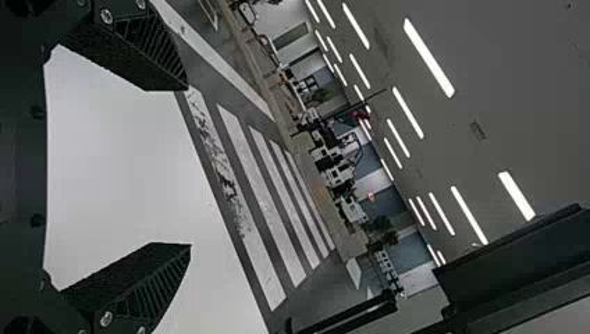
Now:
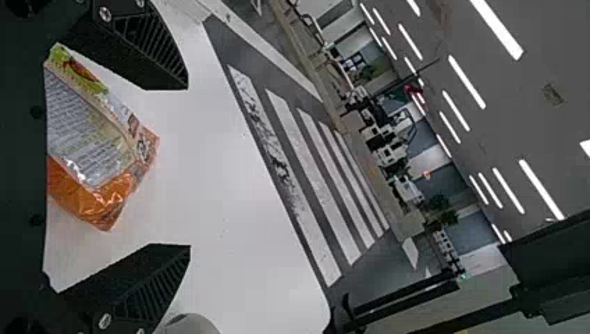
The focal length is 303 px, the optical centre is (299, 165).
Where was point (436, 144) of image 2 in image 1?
[380, 167]
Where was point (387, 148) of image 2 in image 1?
[335, 169]
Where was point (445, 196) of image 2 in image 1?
[387, 218]
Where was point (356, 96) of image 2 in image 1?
[308, 117]
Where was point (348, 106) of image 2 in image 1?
[299, 127]
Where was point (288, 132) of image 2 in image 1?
[238, 150]
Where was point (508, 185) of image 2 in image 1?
[442, 209]
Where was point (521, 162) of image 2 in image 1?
[452, 188]
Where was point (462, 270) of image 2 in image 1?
[401, 289]
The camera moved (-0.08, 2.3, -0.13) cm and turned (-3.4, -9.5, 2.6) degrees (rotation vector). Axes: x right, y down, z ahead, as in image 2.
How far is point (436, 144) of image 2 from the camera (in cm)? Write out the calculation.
In image 1: (380, 167)
Lens distortion: small
Without the rotation = (380, 167) rotated by (3.4, 9.5, -2.6) degrees = (437, 143)
Shift in x = 437 − 436 = 1 px, too small to triangulate
Estimated depth ≈ 1437.2 cm
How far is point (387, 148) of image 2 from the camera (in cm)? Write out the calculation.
In image 1: (335, 169)
Lens distortion: small
Without the rotation = (335, 169) rotated by (3.4, 9.5, -2.6) degrees = (387, 148)
Shift in x = 387 − 387 = 0 px, too small to triangulate
Estimated depth ≈ 919.1 cm
